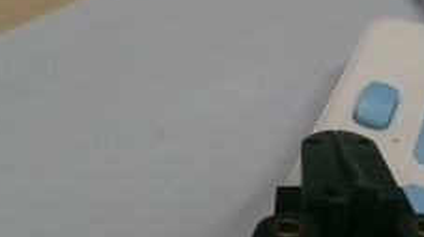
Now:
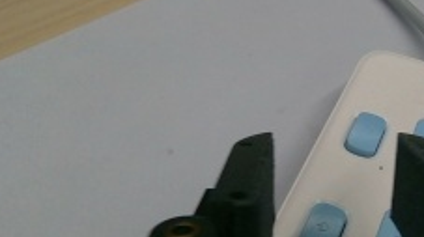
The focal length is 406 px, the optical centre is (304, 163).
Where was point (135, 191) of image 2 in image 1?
[126, 177]
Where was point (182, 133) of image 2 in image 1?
[176, 114]
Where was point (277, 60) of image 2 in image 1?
[276, 35]
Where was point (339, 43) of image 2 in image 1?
[342, 16]
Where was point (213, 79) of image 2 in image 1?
[209, 57]
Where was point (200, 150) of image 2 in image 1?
[196, 132]
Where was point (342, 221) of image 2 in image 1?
hidden
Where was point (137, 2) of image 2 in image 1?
out of view
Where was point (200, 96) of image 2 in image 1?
[195, 75]
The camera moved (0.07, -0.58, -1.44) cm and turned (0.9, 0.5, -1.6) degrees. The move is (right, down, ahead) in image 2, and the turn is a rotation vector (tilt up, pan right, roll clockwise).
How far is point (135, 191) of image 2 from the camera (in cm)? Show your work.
Same point in image 1: (126, 177)
Lens distortion: small
Without the rotation = (126, 177) rotated by (-0.9, -0.5, 1.6) degrees = (121, 178)
Shift in x = 121 − 135 = -14 px
Pixels from centre = 121 − 304 = -183 px
Depth = (focal length × move right − pixels from centre × move ahead) / shift = (406 × 0.07 − (-183) × (-1.44)) / (-14) = (28.42 − 263.52) / (-14) = -235.1 / (-14) = 16.8 cm
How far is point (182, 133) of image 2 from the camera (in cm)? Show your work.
Same point in image 1: (176, 114)
Lens distortion: small
Without the rotation = (176, 114) rotated by (-0.9, -0.5, 1.6) degrees = (174, 117)
Shift in y = 117 − 133 = -16 px
Pixels from centre = 117 − 163 = -46 px
Depth = (focal length × move down − pixels from centre × move ahead) / shift = (406 × (-0.58) − (-46) × (-1.44)) / (-16) = (-235.48 − 66.24) / (-16) = -301.72 / (-16) = 18.9 cm
